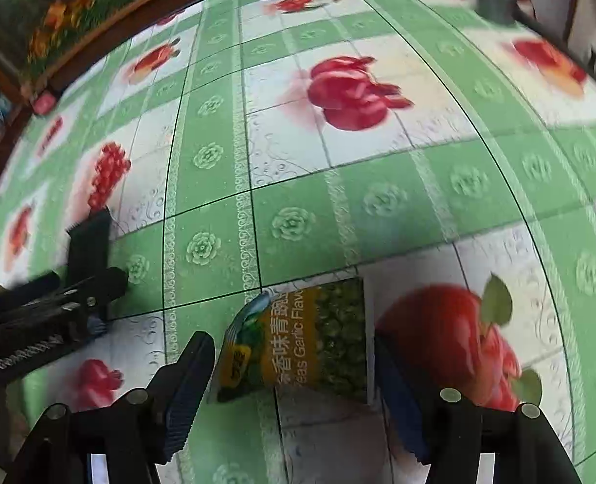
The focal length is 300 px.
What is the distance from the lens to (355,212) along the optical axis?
0.487 ft

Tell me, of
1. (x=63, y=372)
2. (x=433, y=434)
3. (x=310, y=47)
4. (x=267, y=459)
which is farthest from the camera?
(x=310, y=47)

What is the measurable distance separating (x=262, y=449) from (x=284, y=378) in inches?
1.48

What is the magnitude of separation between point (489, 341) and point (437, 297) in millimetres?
33

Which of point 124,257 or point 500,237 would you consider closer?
point 500,237

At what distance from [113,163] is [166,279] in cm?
14.4

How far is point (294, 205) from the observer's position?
0.522 feet

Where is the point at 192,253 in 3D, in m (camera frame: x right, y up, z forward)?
(-0.060, -0.006, 0.164)

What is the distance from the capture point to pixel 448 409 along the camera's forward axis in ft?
0.215

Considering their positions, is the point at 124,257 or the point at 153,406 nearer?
the point at 153,406

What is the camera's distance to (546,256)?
0.372 ft

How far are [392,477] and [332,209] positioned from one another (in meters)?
0.133

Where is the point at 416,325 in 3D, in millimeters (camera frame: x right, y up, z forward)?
(52, -36, 121)

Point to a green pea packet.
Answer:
[321,333]

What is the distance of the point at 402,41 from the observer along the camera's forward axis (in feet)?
0.657

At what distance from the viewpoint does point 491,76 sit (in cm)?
16.5

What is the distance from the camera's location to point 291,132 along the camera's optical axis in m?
0.181

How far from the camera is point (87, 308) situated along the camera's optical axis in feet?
0.393
